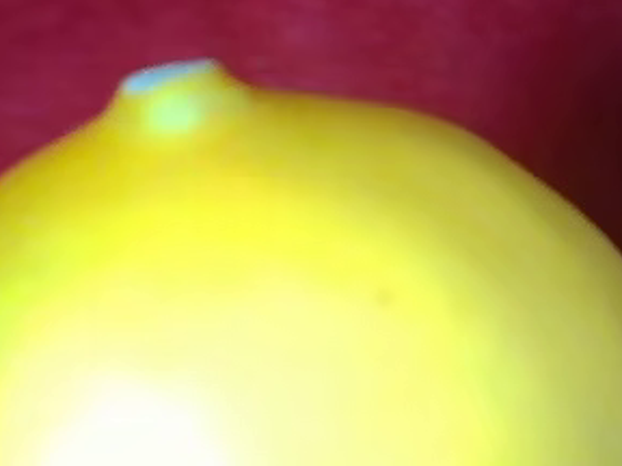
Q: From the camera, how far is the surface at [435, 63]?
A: 8.7 inches
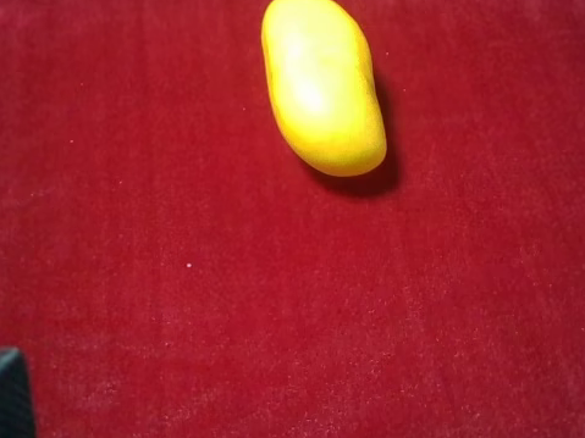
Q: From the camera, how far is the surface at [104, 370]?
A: 15.6 inches
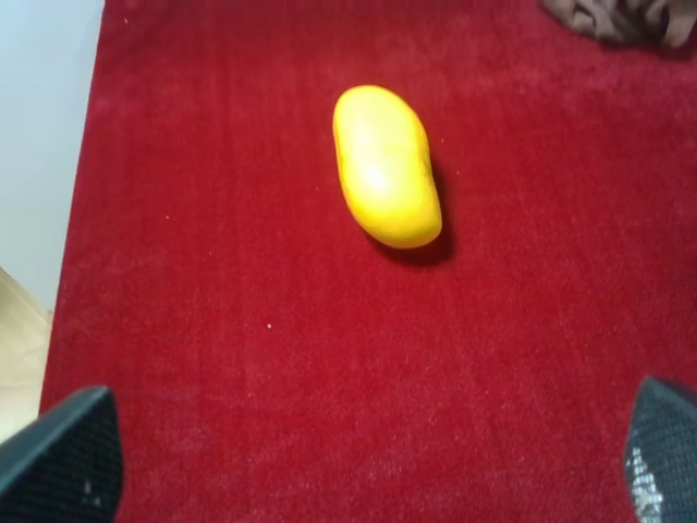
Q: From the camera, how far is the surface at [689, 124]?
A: 19.9 inches
